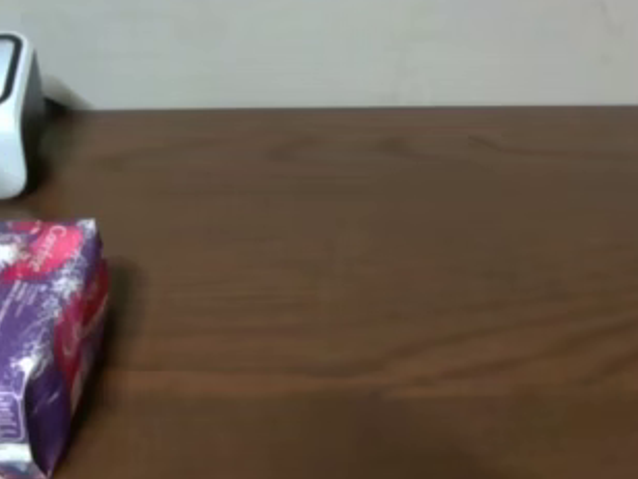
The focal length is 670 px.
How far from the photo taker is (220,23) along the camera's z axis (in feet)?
1.861

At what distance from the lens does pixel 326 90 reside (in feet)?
1.983

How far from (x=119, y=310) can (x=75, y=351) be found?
3.17 inches

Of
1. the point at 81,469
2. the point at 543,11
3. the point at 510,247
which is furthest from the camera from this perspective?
the point at 543,11

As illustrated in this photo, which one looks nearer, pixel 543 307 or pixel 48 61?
pixel 543 307

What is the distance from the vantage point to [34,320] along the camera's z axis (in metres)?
0.276

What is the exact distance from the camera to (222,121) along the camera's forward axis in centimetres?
58.7

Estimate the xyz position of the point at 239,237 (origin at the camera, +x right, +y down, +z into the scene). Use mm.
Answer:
(-52, -2, 433)

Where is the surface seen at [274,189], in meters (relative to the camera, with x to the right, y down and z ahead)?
(-0.032, -0.036, 0.484)

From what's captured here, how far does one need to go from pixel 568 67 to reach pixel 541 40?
1.52 inches

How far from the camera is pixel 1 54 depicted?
0.480 metres

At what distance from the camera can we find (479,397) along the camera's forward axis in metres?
0.321

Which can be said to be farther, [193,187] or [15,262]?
[193,187]

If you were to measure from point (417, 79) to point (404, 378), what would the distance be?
0.348m

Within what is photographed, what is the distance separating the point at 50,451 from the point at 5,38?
0.345 meters

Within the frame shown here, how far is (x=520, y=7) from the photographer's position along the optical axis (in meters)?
0.574

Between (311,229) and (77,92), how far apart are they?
290mm

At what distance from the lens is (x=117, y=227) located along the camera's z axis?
0.441 m

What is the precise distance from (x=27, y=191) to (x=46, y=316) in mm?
230

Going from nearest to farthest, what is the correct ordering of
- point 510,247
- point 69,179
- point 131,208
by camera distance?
point 510,247, point 131,208, point 69,179

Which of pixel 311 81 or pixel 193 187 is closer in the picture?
pixel 193 187

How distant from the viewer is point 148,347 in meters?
0.346

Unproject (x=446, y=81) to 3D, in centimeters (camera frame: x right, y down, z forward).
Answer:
(11.5, -14.3, 60.7)
